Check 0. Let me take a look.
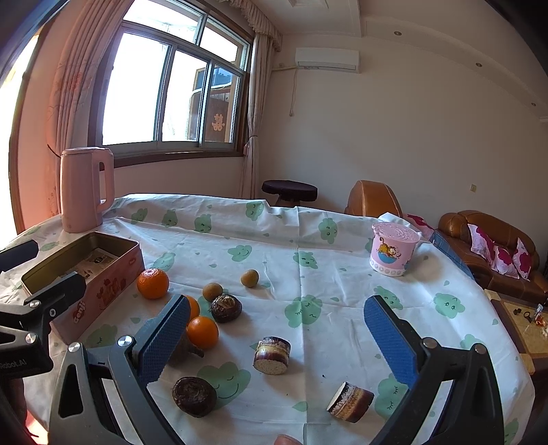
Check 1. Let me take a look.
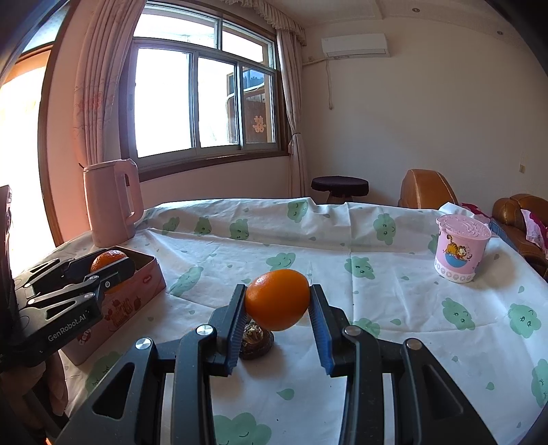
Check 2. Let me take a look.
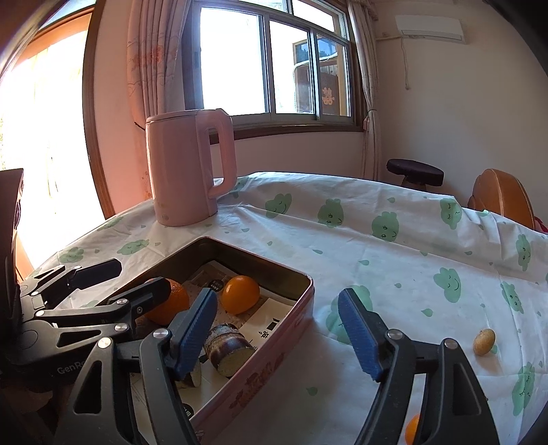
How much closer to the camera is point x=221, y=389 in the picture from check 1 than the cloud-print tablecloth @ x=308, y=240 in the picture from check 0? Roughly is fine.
0.3 metres.

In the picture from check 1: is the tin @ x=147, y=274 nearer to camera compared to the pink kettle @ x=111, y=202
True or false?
True.

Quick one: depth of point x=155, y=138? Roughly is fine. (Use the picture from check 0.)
1.3 metres.

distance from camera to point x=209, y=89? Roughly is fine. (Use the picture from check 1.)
1.4 metres.

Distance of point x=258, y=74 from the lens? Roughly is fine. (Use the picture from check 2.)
1.1 metres.

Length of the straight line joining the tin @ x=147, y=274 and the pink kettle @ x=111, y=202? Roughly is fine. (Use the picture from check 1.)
0.3 metres.

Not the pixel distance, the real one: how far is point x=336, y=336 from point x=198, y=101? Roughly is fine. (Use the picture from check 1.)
1.7 metres.

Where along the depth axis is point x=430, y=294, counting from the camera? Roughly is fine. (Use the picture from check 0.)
0.3 metres.

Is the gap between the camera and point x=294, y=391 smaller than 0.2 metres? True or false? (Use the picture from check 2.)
True.

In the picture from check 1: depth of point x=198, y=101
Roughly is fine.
1.3 metres.

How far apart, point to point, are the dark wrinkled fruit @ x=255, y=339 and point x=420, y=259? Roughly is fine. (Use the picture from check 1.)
0.3 metres.

